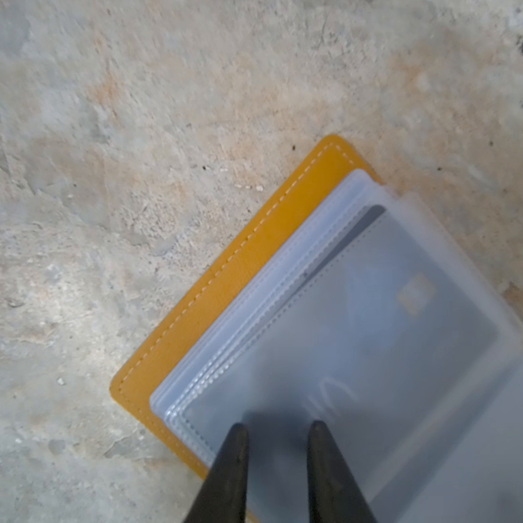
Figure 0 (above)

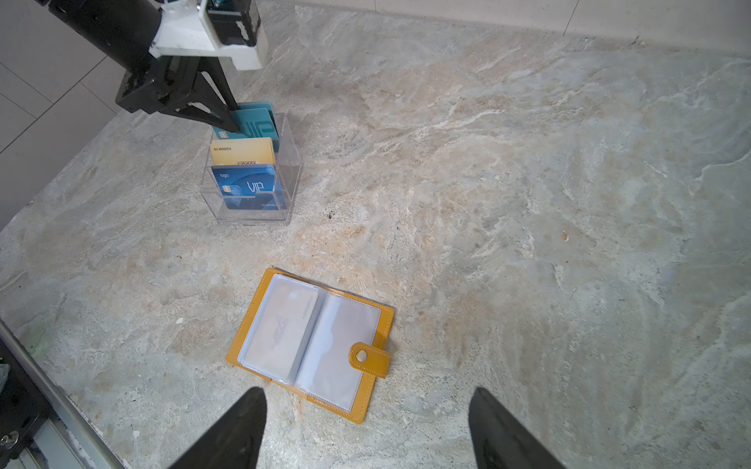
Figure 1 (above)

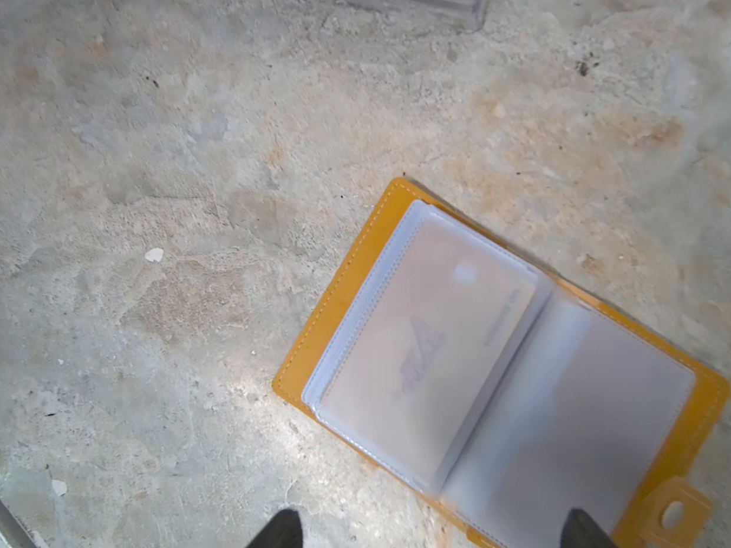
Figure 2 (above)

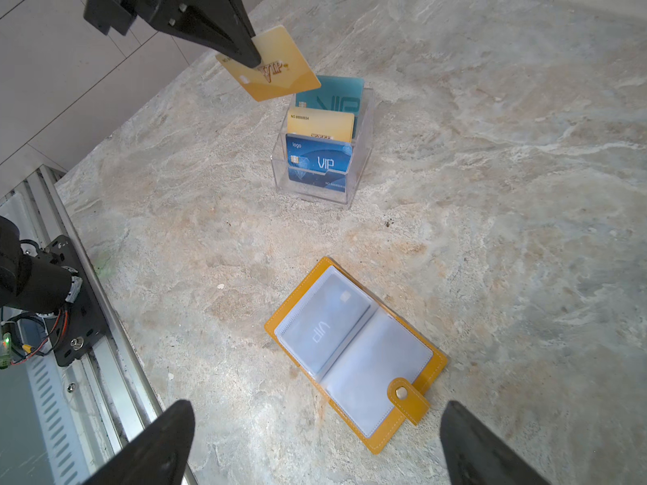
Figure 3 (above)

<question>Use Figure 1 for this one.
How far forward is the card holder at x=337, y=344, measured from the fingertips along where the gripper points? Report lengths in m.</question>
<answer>0.142 m forward.</answer>
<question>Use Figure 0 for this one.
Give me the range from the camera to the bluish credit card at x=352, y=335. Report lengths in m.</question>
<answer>It's about 0.100 m away.</answer>
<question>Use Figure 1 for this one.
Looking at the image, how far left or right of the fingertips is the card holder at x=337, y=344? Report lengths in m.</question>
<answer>Estimate: 0.023 m left.</answer>
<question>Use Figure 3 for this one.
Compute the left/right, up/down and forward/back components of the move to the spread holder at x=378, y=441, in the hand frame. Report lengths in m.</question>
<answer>0.062 m right, 0.157 m down and 0.088 m forward to reach the spread holder at x=378, y=441.</answer>
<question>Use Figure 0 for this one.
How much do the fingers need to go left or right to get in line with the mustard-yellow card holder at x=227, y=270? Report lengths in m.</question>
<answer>That's 0.013 m left.</answer>
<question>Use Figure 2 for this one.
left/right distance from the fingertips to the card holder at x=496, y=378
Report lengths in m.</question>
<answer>0.032 m right.</answer>
